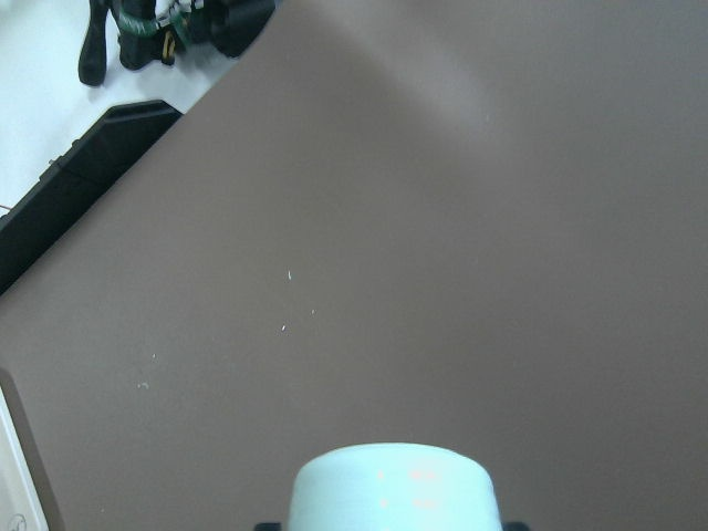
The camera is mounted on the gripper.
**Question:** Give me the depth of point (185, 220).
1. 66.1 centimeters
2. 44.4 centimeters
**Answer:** 2. 44.4 centimeters

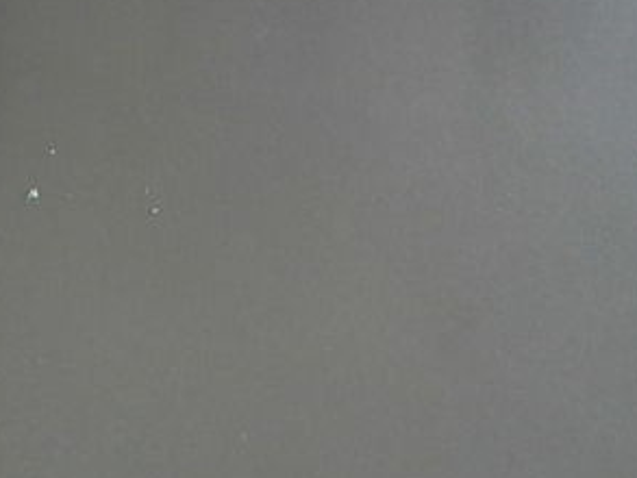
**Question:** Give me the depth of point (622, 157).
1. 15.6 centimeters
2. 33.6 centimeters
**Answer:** 2. 33.6 centimeters

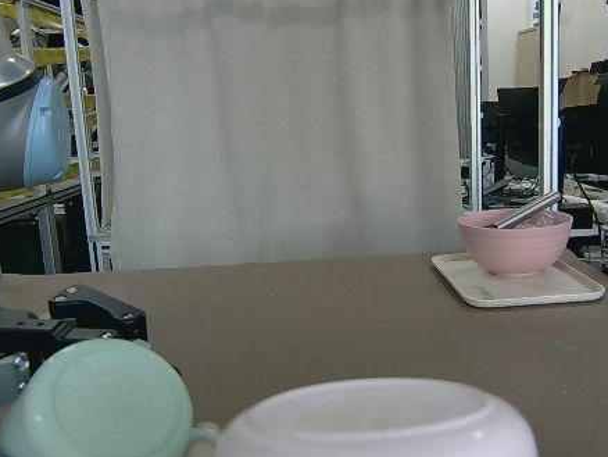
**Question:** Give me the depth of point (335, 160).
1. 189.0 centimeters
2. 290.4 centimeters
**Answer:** 1. 189.0 centimeters

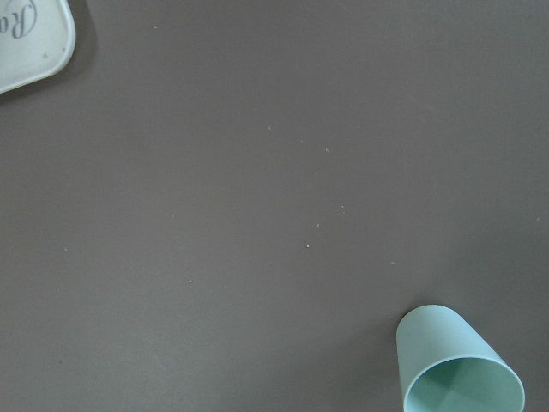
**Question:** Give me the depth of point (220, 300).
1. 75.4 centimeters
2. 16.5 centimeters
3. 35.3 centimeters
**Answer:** 3. 35.3 centimeters

